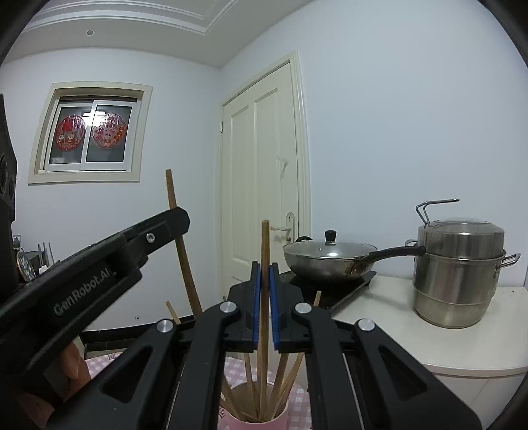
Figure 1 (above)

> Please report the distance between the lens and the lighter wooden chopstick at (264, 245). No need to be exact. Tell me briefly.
I'd estimate 134 mm.
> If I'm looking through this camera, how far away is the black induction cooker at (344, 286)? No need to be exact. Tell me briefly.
The camera is 548 mm from the black induction cooker at (344, 286).
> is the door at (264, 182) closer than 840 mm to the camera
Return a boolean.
false
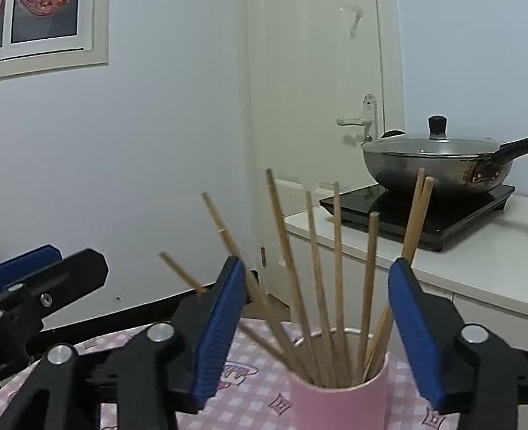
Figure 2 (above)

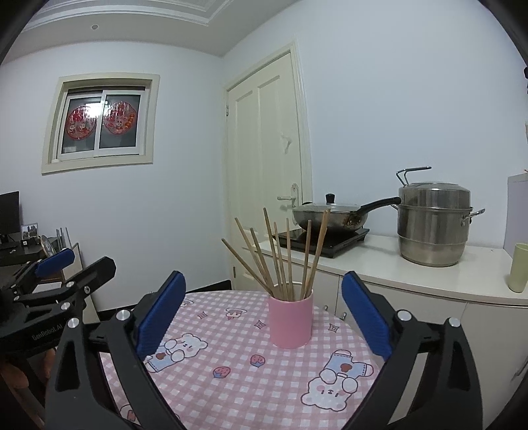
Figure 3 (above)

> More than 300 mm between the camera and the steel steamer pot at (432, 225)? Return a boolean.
true
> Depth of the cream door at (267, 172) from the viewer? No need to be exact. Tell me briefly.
Estimated at 1423 mm.
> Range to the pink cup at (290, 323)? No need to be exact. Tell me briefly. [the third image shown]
310 mm, roughly.
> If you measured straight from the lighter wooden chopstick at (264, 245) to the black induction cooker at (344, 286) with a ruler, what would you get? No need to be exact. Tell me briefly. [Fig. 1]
Straight line: 513 mm.
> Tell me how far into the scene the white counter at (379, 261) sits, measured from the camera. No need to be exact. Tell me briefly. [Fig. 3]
Depth: 543 mm.
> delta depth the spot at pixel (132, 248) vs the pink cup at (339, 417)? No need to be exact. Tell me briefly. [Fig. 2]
By about 1402 mm.
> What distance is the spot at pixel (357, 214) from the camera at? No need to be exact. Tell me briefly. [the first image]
Depth: 807 mm.
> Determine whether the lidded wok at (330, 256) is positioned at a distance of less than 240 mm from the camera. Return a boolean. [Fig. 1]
false
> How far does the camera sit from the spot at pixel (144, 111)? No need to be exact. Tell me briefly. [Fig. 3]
Depth: 1411 mm.
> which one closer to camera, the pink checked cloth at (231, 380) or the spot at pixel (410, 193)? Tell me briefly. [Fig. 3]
The pink checked cloth at (231, 380) is nearer the lens.
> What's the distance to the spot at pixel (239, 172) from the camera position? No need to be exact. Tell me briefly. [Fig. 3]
The depth is 1683 mm.
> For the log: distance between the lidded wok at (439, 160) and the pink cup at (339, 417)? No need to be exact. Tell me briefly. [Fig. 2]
The distance is about 439 mm.
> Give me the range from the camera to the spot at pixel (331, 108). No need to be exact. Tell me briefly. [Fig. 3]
Roughly 975 mm.
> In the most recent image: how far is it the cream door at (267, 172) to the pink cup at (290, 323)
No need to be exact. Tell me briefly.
My estimate is 1214 mm.
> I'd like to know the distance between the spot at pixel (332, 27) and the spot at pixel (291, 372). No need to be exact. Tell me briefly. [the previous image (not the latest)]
Approximately 1179 mm.
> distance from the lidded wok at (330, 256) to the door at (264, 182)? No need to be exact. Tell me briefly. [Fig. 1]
Roughly 829 mm in a straight line.
